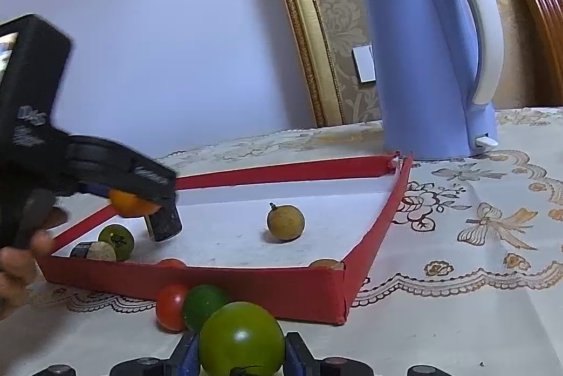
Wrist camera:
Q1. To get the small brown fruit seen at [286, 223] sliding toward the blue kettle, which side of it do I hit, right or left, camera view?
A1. left

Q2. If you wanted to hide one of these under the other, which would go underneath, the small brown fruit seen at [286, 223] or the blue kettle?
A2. the small brown fruit

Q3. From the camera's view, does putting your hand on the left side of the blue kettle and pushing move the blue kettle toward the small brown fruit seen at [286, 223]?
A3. no

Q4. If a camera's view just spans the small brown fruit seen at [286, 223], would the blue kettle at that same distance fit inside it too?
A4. no

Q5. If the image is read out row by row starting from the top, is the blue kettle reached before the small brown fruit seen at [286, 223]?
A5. yes

